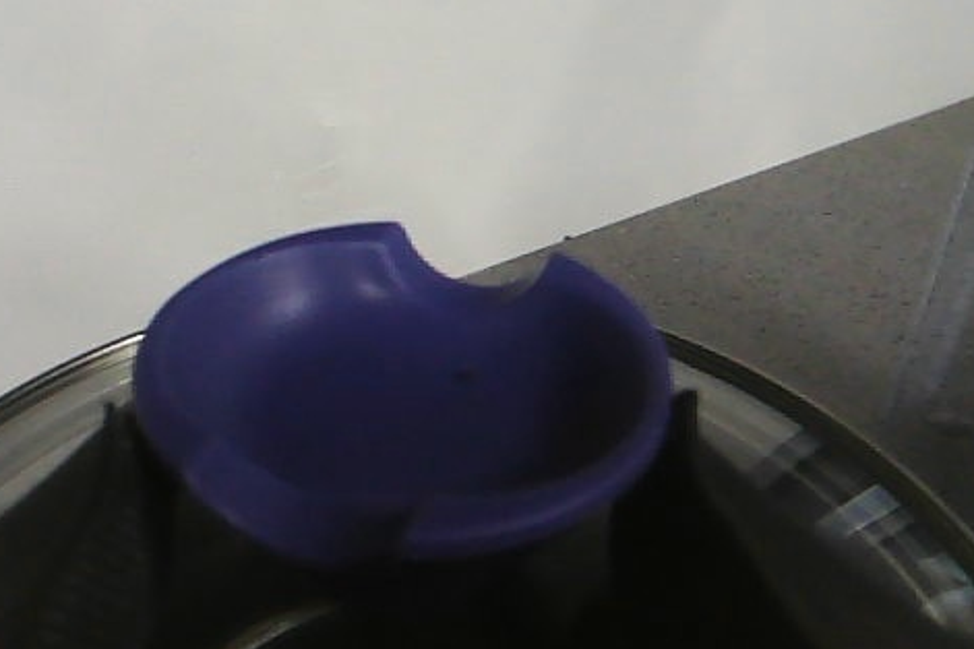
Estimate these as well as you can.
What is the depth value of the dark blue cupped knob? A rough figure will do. 12 centimeters.
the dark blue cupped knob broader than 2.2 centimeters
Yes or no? Yes.
